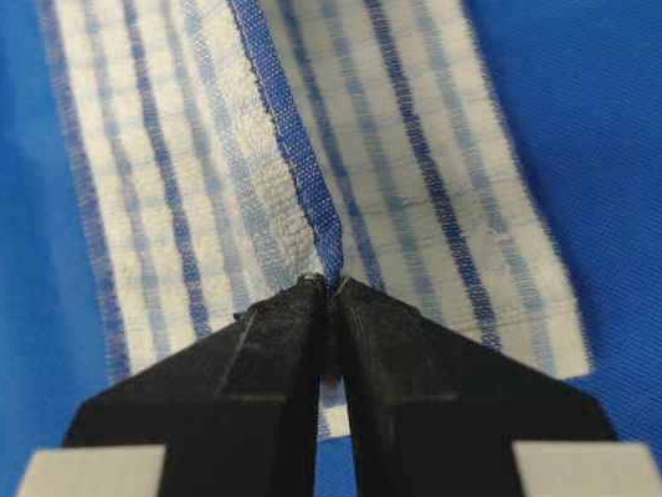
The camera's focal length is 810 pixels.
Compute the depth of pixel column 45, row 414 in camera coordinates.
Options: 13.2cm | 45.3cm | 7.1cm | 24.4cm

24.4cm

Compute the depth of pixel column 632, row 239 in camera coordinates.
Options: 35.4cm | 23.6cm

23.6cm

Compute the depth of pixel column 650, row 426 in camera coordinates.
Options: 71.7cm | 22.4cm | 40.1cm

22.4cm

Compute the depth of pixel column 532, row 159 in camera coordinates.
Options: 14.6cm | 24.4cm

24.4cm

